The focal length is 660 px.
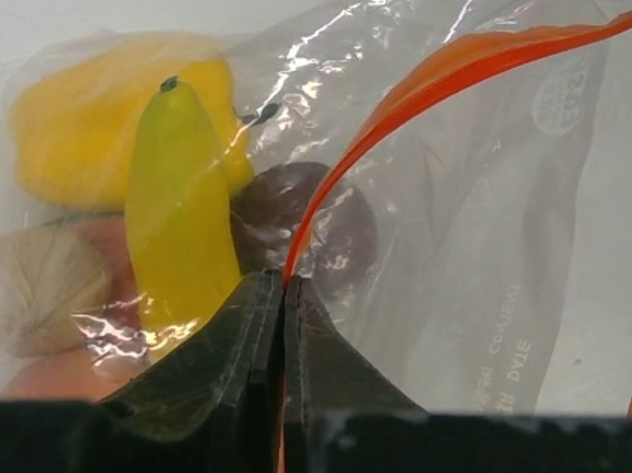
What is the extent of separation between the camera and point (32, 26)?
0.965ft

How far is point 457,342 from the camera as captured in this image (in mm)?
319

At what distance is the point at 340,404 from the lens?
0.261 ft

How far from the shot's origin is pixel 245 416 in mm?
84

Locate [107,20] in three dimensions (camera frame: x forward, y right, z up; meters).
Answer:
(0.303, -0.098, 0.102)

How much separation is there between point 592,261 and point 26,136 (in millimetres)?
283

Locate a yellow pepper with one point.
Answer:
(73,131)

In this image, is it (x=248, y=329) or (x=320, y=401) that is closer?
(x=320, y=401)

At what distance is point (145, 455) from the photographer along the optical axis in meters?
0.04

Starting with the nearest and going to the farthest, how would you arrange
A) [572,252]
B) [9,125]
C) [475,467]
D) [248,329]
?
[475,467]
[248,329]
[9,125]
[572,252]

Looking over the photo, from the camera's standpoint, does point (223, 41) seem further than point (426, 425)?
Yes

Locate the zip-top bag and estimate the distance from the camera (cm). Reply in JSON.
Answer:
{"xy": [503, 192], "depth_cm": 34.1}

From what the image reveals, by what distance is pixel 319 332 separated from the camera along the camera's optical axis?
0.11 m

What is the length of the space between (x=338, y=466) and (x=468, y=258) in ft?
1.01

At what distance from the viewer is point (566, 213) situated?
34.6cm

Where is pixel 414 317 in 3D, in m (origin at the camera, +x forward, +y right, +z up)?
(0.317, 0.047, -0.039)

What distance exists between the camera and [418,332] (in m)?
0.32

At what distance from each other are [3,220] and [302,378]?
0.751ft

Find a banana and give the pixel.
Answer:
[178,207]

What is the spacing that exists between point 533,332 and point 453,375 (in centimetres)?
4.9
